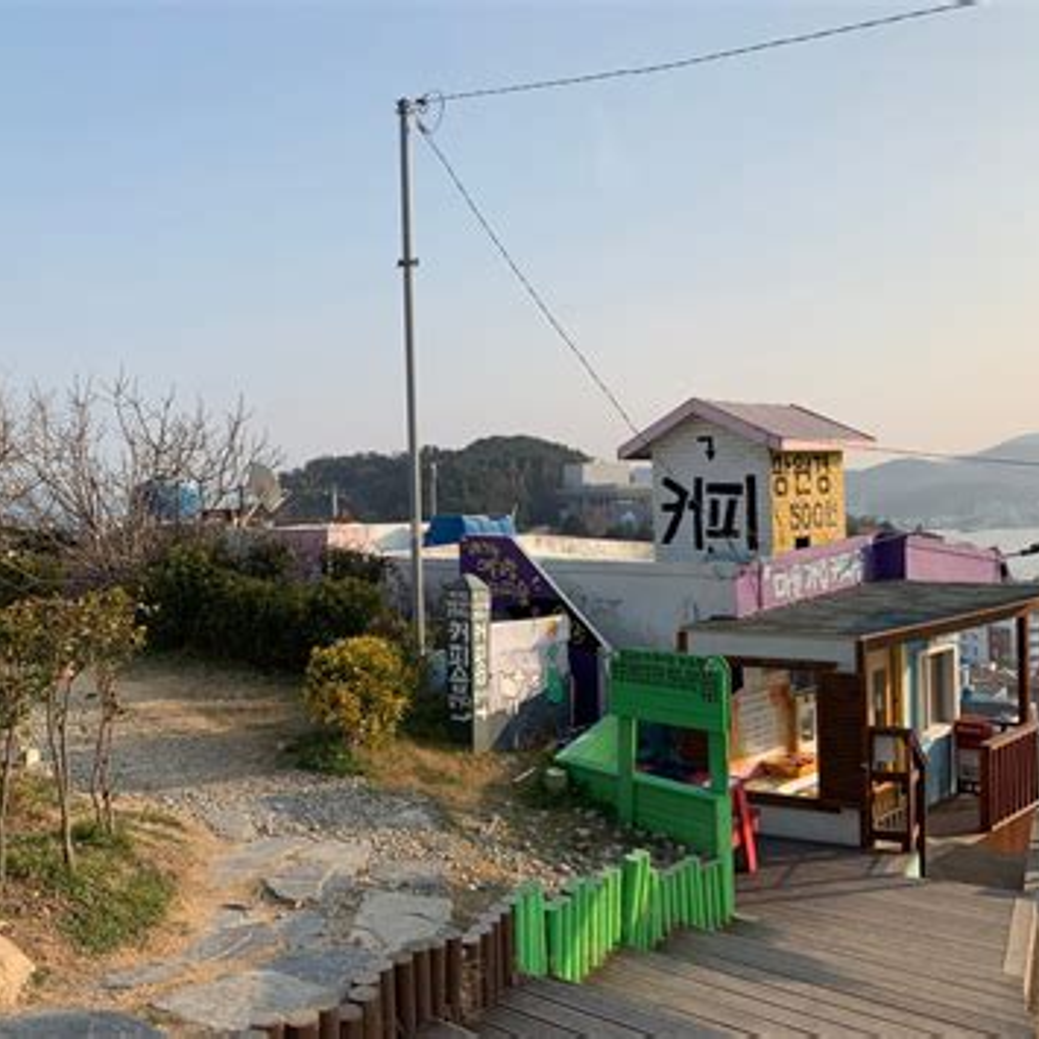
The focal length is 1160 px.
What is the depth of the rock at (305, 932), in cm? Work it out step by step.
Edges: (280, 935), (327, 920)
Actual size ≈ 29.8 cm
Size in pixels = √((327 - 280)² + (935 - 920)²) = 49 px
Depth = focal length × actual size / size in pixels = 1160 × 29.8 / 49 = 705.5 cm
